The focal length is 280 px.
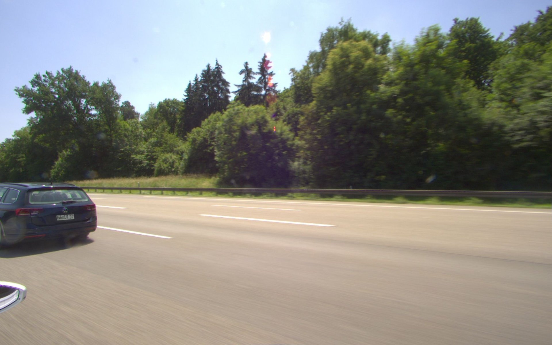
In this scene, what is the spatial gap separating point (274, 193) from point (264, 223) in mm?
16448

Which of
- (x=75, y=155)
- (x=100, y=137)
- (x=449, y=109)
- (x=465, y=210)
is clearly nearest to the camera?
(x=465, y=210)

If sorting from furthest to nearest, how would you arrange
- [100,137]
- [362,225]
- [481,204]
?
[100,137] → [481,204] → [362,225]

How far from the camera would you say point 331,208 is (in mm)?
14705

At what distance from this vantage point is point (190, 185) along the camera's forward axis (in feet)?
107

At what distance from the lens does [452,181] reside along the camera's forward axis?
66.6 ft

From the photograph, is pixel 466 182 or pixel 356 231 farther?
pixel 466 182

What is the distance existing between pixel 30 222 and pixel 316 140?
72.7 feet

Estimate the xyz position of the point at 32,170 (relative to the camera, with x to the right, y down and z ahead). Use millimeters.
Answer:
(-63207, -1730, 73072)

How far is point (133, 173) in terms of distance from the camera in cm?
5544

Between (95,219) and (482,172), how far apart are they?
22.4 metres

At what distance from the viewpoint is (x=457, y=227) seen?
8.76 meters

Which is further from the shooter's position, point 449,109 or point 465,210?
point 449,109

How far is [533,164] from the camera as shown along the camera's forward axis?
59.1ft

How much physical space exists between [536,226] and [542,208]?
22.9ft

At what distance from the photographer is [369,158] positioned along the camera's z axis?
24.5m

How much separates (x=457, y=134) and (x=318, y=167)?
36.0 feet

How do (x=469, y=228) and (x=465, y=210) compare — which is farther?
(x=465, y=210)

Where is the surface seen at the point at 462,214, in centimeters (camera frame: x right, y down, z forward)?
(770, 148, 1166)

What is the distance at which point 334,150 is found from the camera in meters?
24.7

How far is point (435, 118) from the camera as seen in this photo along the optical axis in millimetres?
20609

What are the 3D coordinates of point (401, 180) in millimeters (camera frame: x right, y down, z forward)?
(9708, 184, 21912)

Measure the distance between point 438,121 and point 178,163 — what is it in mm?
39526
